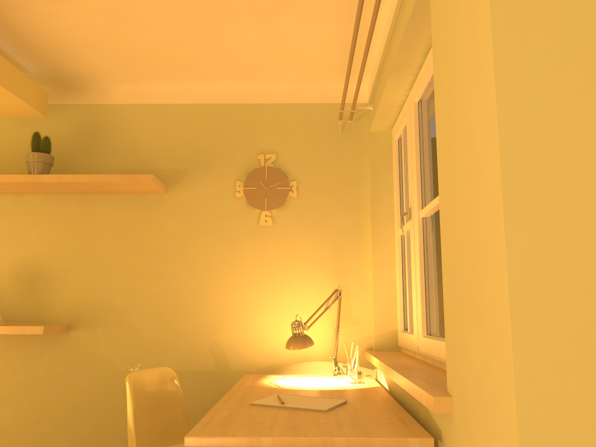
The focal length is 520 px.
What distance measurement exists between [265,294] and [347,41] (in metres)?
1.44

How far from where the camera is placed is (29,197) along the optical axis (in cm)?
306

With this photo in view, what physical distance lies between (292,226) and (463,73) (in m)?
1.87

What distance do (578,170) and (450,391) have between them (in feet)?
2.15

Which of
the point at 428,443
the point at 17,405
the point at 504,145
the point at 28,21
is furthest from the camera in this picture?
the point at 17,405

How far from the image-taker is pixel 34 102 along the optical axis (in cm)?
286

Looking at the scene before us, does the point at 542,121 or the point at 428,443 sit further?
the point at 428,443

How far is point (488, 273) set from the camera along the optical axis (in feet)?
3.48

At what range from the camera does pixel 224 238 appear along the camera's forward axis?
301 cm

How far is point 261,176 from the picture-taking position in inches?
120

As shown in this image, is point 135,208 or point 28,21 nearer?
point 28,21

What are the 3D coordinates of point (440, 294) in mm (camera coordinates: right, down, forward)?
(560, 277, 2025)

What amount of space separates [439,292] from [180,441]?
141cm

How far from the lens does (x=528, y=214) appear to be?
980 millimetres

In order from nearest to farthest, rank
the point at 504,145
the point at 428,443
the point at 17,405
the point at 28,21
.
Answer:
the point at 504,145, the point at 428,443, the point at 28,21, the point at 17,405

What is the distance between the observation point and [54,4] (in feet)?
7.56

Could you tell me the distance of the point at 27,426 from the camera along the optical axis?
2.85 metres

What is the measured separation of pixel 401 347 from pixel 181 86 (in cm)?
200

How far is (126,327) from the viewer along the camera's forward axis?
9.60 ft

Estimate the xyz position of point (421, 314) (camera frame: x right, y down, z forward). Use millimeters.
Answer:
(536, 394, 2248)

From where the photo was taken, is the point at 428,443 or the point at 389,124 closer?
the point at 428,443

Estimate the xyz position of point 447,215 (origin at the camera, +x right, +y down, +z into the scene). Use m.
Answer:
(0.40, -0.02, 1.37)

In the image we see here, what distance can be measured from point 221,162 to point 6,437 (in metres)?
1.94
